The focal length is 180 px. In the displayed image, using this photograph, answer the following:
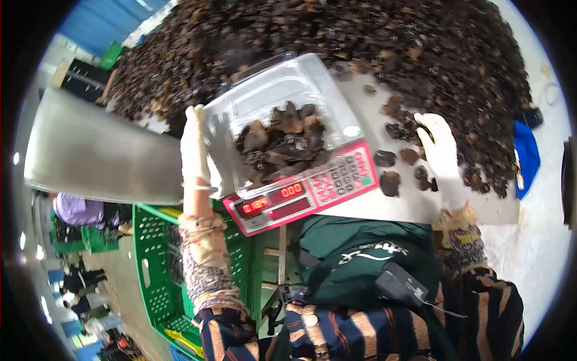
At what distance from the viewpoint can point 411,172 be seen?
0.351m

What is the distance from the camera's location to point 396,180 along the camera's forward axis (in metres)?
0.344

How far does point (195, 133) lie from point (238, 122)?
4.35 inches

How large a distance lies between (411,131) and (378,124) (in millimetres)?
82

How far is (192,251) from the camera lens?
0.241 m

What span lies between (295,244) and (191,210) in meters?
0.313

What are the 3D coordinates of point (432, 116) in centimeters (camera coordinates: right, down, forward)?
(26.5, -12.7, 26.2)

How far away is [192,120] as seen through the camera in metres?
0.233

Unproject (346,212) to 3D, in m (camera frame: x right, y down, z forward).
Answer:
(0.115, 0.064, 0.391)

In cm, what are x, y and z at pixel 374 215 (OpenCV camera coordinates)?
(17.9, 7.2, 38.1)

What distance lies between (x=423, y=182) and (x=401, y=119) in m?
0.152

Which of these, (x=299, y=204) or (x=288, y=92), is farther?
(x=299, y=204)

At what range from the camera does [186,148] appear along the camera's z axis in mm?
244

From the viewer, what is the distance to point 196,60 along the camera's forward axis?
0.344 metres

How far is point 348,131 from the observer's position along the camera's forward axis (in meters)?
0.289

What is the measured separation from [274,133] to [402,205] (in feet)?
1.033

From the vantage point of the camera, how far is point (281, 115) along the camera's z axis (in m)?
0.260

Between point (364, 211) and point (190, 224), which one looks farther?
point (364, 211)

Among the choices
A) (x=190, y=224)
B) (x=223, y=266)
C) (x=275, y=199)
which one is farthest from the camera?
(x=275, y=199)

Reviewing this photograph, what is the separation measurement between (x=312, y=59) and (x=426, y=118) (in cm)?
25.5

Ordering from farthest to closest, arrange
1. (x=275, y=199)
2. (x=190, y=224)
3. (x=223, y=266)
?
(x=275, y=199)
(x=223, y=266)
(x=190, y=224)

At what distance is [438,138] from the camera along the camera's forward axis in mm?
240
